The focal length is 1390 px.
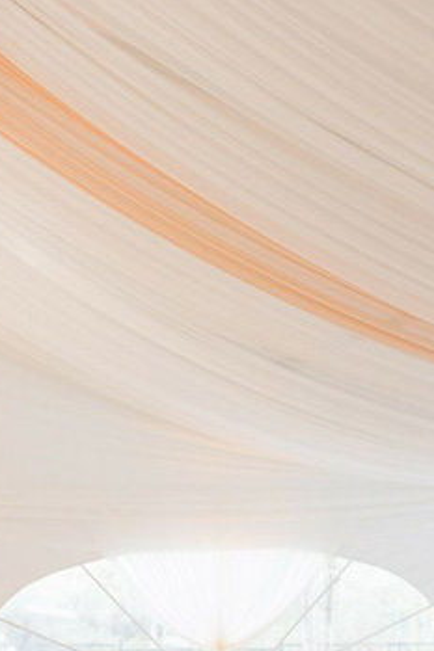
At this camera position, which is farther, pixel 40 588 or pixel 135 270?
pixel 40 588

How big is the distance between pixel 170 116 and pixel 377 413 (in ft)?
11.8

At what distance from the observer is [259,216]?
20.0ft

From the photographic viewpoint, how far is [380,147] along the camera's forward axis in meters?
5.02

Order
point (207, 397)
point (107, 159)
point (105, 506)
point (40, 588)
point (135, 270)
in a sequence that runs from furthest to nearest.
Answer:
point (40, 588)
point (105, 506)
point (207, 397)
point (135, 270)
point (107, 159)

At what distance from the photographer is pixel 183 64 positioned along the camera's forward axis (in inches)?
205

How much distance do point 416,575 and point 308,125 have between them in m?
9.89

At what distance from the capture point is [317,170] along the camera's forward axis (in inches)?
212

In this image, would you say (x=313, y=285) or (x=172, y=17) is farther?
(x=313, y=285)

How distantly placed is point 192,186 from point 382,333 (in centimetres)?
145

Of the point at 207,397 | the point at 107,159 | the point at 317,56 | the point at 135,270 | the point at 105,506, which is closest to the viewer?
the point at 317,56

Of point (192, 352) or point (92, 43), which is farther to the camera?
point (192, 352)

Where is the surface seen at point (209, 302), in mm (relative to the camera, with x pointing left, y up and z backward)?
(41, 127, -7591)

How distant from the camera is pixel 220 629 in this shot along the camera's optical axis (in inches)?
525

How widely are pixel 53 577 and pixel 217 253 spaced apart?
8.54 meters

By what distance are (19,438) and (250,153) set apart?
577 centimetres

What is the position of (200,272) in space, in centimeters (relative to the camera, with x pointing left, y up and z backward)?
(9, 28, -722)

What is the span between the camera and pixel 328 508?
472 inches

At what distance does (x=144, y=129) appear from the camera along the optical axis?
5866mm

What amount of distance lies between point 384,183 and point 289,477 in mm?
6831

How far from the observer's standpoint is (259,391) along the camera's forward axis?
8981mm

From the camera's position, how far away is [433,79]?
4.51m

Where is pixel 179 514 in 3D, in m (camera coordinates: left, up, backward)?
(0.32, -1.62, -11.84)
